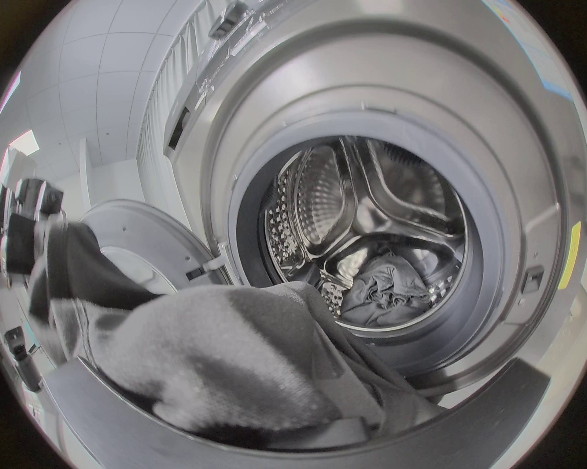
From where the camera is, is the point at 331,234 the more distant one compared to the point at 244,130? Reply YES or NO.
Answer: YES
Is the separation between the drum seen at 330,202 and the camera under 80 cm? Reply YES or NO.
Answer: YES
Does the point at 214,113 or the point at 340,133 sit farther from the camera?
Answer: The point at 214,113
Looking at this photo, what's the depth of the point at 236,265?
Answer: 25.1 cm
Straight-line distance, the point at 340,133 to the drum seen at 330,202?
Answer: 34.0 cm
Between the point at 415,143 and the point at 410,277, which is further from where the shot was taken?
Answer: The point at 410,277
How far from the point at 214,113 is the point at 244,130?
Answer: 5.7 cm
